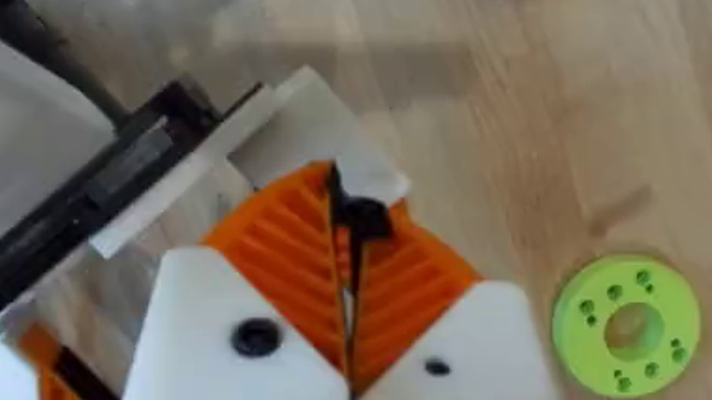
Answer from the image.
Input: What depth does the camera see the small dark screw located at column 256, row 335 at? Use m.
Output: Roughly 0.124 meters.
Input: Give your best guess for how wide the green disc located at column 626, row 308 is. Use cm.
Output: Roughly 8.9 centimeters.
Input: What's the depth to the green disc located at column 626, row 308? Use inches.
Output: Roughly 16.8 inches.
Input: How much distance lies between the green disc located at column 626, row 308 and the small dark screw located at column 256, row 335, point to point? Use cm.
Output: Roughly 36.5 centimeters.
